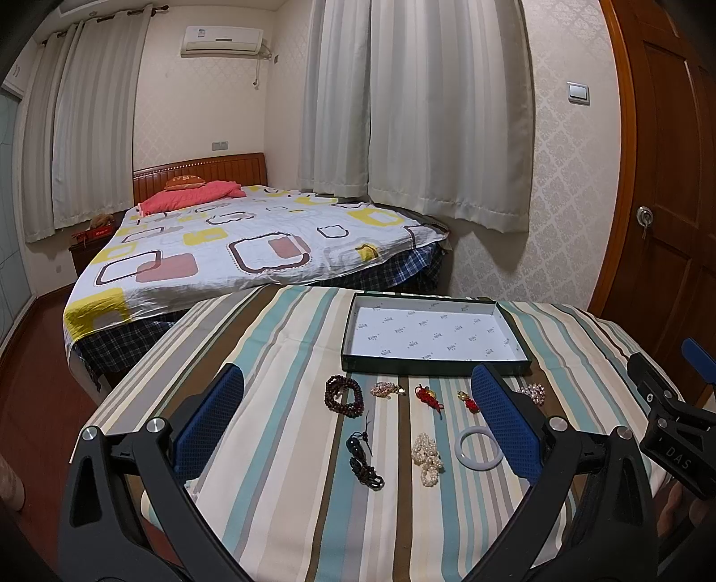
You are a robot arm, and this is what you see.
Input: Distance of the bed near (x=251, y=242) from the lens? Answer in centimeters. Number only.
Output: 88.0
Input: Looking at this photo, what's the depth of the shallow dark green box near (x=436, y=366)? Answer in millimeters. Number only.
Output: 408
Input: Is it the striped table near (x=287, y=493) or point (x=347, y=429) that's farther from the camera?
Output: point (x=347, y=429)
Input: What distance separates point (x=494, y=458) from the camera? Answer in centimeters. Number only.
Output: 26.8
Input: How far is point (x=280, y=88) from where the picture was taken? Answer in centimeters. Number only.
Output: 204.1
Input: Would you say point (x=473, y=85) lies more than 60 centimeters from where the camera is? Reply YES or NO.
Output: YES
